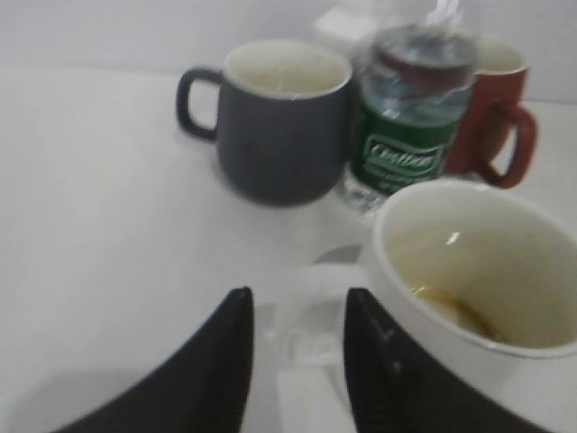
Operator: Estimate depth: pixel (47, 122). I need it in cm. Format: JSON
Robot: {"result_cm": 35}
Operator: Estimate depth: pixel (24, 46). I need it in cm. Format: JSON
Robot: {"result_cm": 42}
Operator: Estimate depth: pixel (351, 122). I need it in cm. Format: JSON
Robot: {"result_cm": 27}
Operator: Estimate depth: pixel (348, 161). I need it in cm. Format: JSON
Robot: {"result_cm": 29}
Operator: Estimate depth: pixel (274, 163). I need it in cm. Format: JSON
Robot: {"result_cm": 26}
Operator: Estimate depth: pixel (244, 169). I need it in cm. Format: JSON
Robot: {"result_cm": 27}
